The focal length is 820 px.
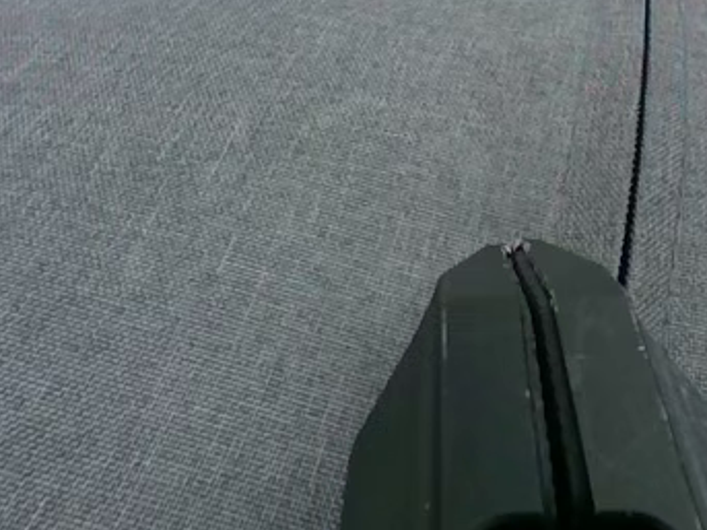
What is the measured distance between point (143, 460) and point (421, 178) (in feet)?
0.19

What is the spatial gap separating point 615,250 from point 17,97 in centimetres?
10.1

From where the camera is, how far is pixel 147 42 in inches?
6.02

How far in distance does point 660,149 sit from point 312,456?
7.3 centimetres

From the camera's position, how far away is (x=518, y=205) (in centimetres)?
11.9

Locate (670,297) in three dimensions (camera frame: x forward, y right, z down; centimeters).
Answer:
(10.3, 4.2, 0.4)

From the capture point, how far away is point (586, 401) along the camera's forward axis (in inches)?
2.50

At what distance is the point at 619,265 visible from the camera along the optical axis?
109mm

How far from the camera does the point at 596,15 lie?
0.16m

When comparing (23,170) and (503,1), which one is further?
(503,1)

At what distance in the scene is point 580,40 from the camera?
0.15 metres

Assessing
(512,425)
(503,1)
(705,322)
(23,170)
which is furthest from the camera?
(503,1)

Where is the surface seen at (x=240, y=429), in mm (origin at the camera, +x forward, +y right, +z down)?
(96, -12, 18)

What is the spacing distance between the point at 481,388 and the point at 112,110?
95mm

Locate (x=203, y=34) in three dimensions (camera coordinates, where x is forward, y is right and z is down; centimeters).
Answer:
(15.5, -2.8, -4.4)

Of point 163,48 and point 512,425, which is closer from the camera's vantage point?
point 512,425

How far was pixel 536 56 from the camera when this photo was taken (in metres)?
0.15

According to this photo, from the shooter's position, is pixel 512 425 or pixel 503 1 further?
pixel 503 1

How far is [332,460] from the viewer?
0.304ft

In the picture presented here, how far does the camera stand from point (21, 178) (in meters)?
0.13

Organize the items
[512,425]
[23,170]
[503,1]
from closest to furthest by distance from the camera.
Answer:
[512,425] < [23,170] < [503,1]

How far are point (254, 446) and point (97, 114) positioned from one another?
0.227 feet

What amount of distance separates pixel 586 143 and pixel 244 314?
0.06m
